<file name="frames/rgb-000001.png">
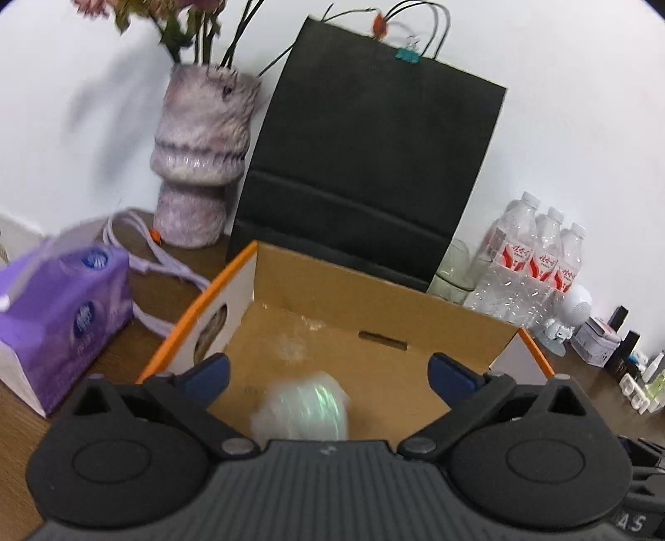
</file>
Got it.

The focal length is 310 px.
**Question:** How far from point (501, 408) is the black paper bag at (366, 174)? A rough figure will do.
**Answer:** around 30 cm

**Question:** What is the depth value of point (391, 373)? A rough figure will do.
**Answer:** around 30 cm

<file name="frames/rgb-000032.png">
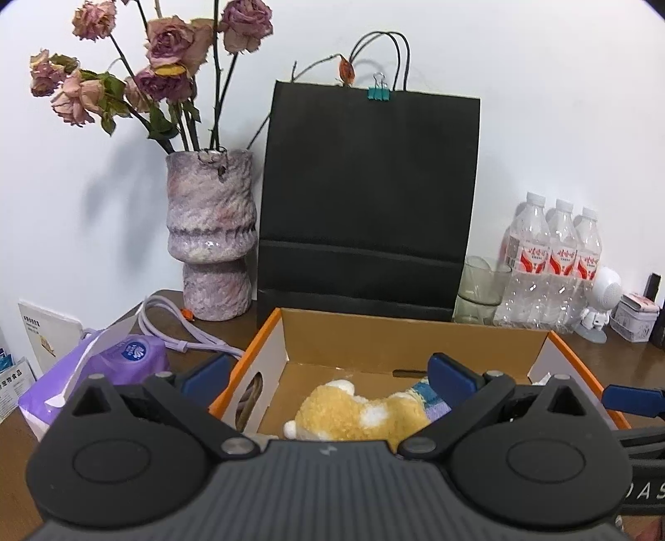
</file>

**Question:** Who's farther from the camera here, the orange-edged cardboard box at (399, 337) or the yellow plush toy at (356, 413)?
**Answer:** the orange-edged cardboard box

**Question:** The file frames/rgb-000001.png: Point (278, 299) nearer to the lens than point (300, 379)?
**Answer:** no

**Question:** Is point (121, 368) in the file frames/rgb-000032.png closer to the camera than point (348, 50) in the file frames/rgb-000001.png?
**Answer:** yes

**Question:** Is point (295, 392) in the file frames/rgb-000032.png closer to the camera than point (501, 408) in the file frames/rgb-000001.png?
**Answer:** no

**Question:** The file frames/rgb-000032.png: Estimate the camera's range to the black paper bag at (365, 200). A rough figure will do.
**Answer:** around 35 cm

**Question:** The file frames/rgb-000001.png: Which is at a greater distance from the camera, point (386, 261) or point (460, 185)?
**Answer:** point (386, 261)

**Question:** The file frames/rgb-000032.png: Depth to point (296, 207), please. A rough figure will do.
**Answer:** around 36 cm

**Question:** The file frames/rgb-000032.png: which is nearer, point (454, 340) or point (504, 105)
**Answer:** point (454, 340)

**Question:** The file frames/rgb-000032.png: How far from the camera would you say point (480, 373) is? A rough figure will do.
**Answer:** around 33 cm

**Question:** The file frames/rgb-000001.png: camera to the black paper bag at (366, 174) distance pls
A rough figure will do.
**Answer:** around 34 cm

